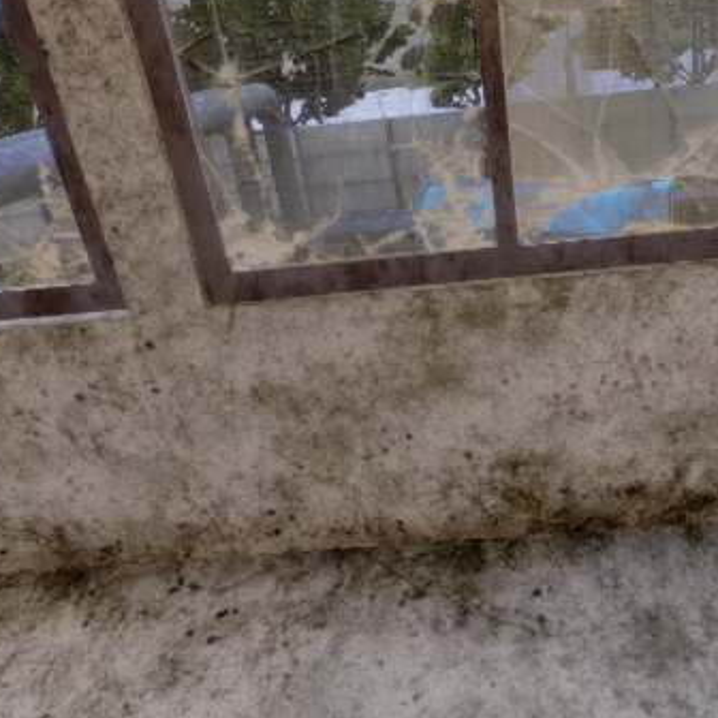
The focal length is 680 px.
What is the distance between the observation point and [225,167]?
22440 mm

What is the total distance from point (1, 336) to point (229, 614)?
954 mm

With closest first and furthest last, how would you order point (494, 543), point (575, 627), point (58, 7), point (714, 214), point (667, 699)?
1. point (667, 699)
2. point (58, 7)
3. point (575, 627)
4. point (494, 543)
5. point (714, 214)

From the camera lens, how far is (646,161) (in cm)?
1972

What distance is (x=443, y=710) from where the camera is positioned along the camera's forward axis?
158cm

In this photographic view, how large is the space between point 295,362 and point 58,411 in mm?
690

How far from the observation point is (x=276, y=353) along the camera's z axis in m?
1.87

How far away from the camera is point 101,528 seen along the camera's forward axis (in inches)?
88.6

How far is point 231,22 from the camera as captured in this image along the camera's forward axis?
22174mm

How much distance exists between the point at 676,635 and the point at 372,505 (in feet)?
2.90

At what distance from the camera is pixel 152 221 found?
1.76 meters

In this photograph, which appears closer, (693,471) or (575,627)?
(575,627)

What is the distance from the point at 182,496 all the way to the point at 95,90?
1128 mm

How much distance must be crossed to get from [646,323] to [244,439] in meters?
1.14

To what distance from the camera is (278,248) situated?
60.2ft

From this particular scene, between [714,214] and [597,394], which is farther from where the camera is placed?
[714,214]

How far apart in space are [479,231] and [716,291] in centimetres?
1340

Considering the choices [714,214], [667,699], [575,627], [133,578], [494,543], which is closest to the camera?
[667,699]

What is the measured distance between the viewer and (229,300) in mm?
1854

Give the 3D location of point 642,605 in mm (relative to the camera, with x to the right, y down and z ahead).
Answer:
(725, 626, 1684)

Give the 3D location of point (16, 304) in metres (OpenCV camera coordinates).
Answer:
(-0.87, -0.15, 1.97)

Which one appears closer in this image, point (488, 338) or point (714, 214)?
point (488, 338)

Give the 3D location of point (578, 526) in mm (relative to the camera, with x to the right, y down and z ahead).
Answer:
(649, 489, 1960)
